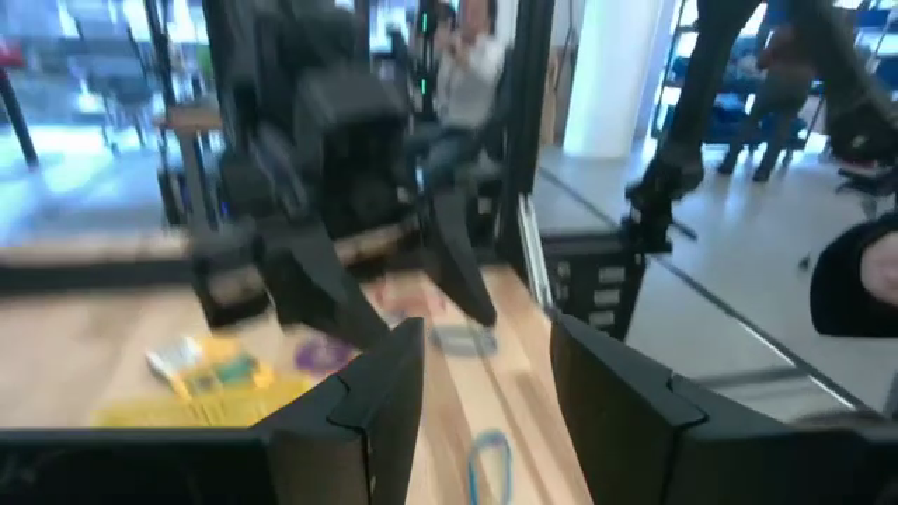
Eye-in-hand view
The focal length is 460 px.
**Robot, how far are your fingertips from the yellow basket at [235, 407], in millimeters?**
324 mm

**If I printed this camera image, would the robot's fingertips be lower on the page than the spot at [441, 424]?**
no

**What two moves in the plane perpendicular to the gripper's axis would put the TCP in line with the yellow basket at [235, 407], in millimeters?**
183 mm left; 179 mm down

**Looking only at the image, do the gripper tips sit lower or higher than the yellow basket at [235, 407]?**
higher

